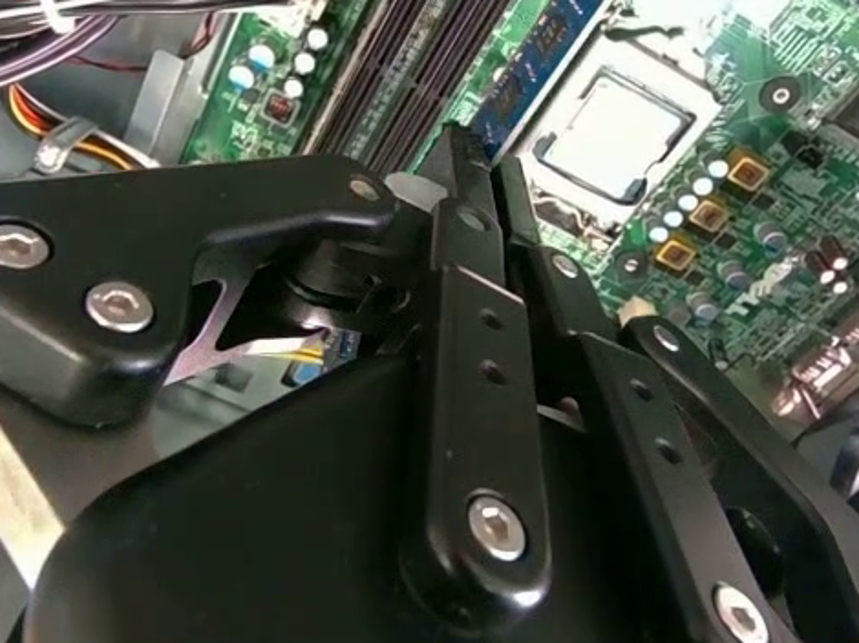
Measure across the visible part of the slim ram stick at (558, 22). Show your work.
True size ≈ 1.3 cm
Edge pixels: (542, 11), (579, 36)
Size in the image = √((579 - 542)² + (36 - 11)²) = 45 px
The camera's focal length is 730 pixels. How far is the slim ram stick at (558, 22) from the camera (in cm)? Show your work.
Distance = focal length × true size / size in the image = 730 × 1.3 / 45 = 21.1 cm
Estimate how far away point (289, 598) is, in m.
0.059
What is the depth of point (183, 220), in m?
0.090
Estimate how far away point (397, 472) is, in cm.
7.5
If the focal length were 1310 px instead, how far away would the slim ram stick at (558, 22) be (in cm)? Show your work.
Distance = focal length × true size / size in the image = 1310 × 1.3 / 45 = 37.8 cm
